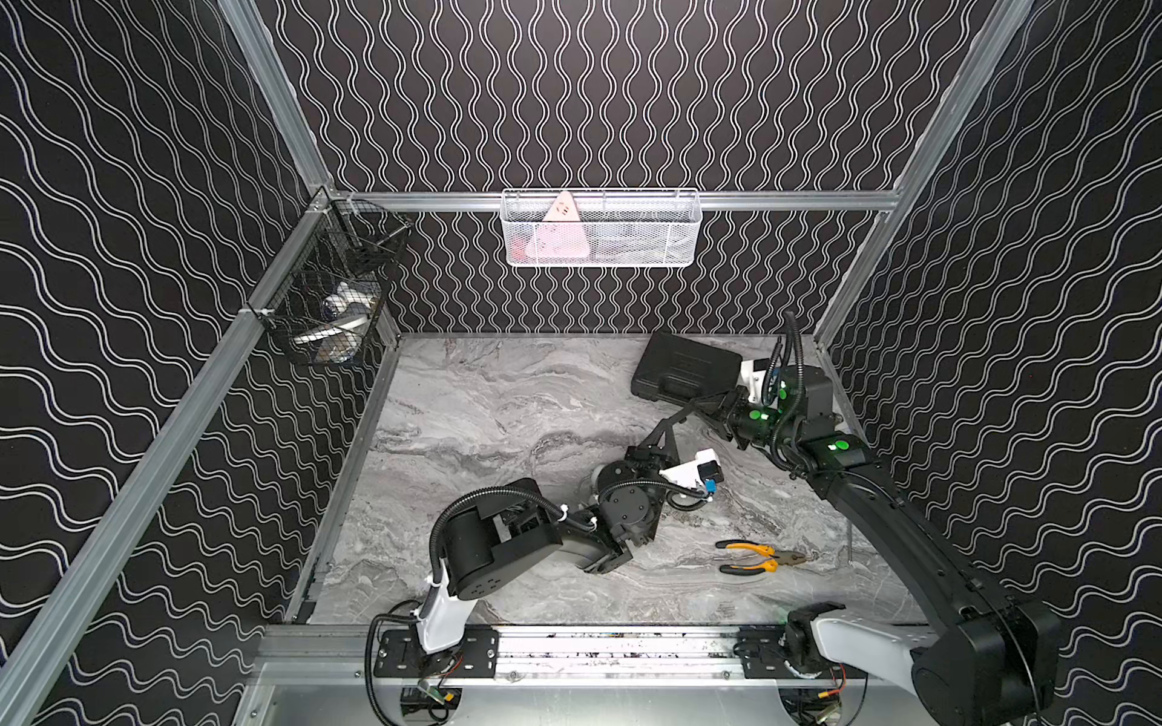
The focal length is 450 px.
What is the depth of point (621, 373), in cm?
115.4
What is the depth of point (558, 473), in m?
0.981
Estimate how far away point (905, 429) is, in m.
0.938
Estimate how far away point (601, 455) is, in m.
1.002
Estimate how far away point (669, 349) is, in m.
1.134
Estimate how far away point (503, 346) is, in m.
1.210
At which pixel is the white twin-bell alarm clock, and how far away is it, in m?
(628, 509), 0.635 m
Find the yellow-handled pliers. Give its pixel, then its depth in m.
(774, 556), 0.858 m
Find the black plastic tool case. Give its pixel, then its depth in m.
(672, 369), 1.090 m
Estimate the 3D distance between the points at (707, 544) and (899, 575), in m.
0.425
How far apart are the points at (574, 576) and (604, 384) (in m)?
0.462
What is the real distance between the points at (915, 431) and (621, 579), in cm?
66.6
